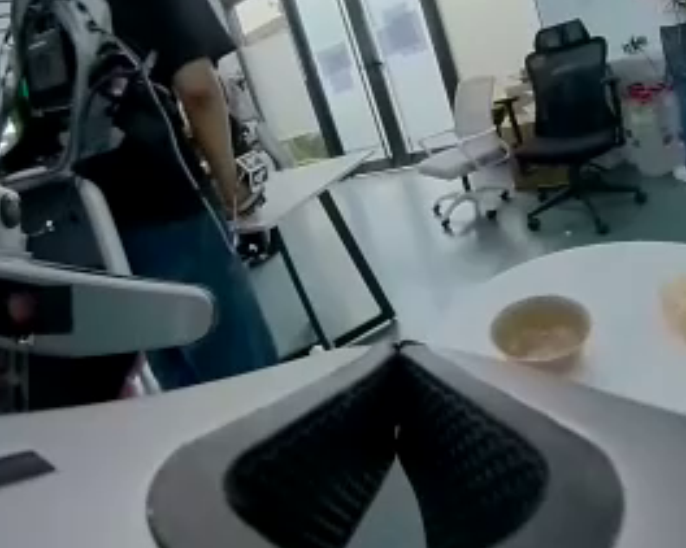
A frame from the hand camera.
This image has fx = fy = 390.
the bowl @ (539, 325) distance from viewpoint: 0.5 metres
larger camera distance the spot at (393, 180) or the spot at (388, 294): the spot at (393, 180)
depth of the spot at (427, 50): 3.1 metres
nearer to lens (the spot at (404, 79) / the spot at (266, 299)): the spot at (266, 299)
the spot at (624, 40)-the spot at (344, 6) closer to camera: the spot at (624, 40)
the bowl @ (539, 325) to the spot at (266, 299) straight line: 2.1 metres
